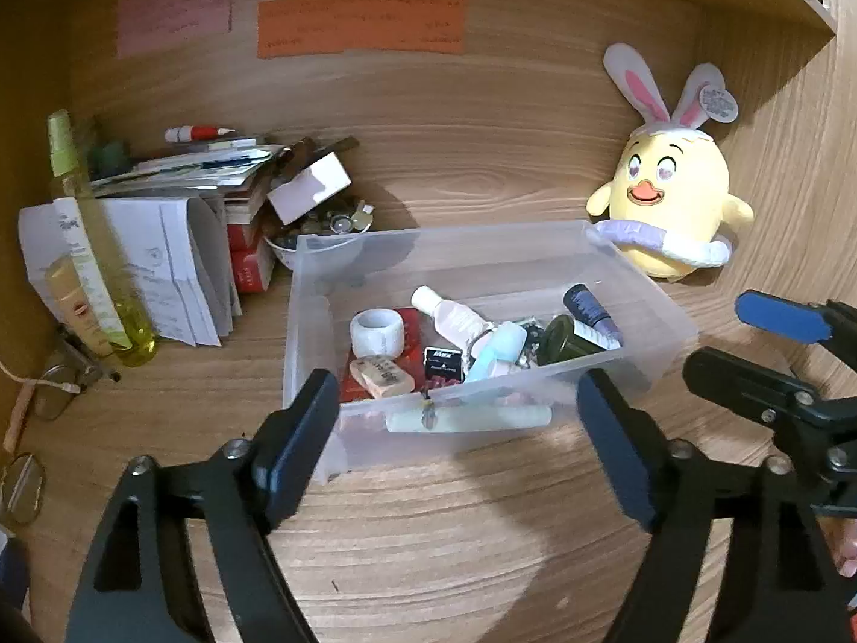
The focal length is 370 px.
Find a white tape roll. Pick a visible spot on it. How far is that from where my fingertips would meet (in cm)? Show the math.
Where the fingertips would meet: pixel (458, 373), depth ≈ 13.1 cm
White tape roll: pixel (376, 332), depth ≈ 24.2 cm
Ahead = object depth - fingertip depth = 24.2 - 13.1 = 11.1 cm
Right of the fingertips ≈ -5.5 cm
Down from the fingertips ≈ 0.2 cm
Distance = √(ahead² + right² + down²) = √(11.1² + (-5.5)² + 0.2²) = 12.4 cm
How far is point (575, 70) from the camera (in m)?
0.364
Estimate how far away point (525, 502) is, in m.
0.191
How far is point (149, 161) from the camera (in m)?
0.228
